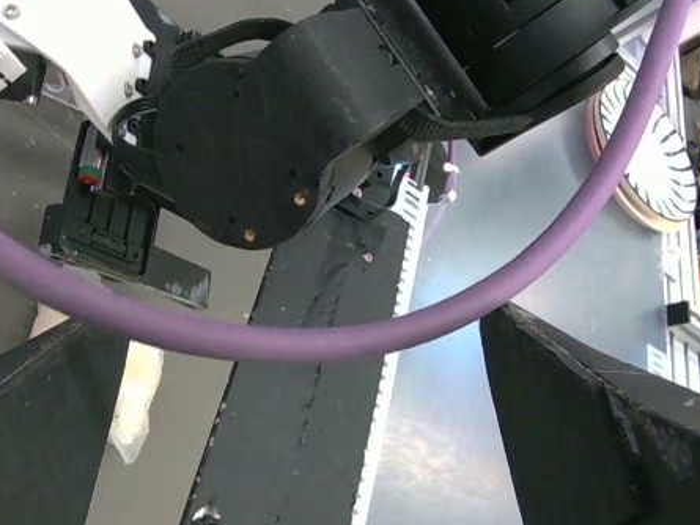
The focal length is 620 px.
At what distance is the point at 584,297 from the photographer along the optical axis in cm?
68.1

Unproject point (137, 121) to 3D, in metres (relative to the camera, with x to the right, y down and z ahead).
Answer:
(-0.087, -0.058, 0.244)

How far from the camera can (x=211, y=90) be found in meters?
0.164

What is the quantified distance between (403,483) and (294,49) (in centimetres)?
38.0

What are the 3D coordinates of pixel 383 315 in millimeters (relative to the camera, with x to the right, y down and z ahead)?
(25, 41, 496)

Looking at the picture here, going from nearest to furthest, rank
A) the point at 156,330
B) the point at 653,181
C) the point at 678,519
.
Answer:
the point at 678,519
the point at 156,330
the point at 653,181

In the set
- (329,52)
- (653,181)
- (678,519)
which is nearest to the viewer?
(678,519)

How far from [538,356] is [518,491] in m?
0.032

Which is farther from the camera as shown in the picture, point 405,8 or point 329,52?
point 405,8

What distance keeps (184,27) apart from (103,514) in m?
0.347

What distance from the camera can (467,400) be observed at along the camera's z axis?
528 millimetres

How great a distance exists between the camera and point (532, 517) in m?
0.121

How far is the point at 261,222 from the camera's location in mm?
177

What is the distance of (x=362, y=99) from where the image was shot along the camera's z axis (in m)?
0.159

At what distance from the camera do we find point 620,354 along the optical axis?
69.0 centimetres

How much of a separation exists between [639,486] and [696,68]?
4.626 feet

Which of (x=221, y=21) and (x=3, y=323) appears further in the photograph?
(x=221, y=21)

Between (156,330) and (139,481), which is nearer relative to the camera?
(156,330)

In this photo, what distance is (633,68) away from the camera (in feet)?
3.099

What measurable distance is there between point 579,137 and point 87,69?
2.262 feet

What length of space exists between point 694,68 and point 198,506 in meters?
1.304

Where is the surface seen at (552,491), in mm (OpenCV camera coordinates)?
(35, 40, 112)

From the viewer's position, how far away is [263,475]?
395 millimetres
